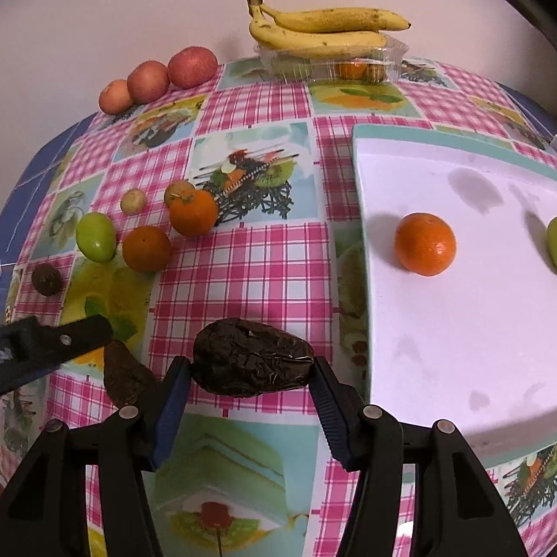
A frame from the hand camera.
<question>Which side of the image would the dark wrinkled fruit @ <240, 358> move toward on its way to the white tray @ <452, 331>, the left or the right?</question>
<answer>right</answer>
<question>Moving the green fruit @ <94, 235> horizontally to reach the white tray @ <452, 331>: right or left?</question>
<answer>right</answer>
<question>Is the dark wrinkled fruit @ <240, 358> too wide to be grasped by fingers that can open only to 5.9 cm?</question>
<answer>nope</answer>
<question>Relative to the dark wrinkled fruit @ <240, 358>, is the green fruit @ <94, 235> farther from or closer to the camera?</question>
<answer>farther</answer>
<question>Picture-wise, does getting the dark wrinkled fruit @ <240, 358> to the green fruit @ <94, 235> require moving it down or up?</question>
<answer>up</answer>
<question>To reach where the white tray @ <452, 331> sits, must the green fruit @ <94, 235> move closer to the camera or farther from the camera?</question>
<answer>closer</answer>
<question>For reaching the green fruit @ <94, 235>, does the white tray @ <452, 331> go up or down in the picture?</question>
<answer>up</answer>
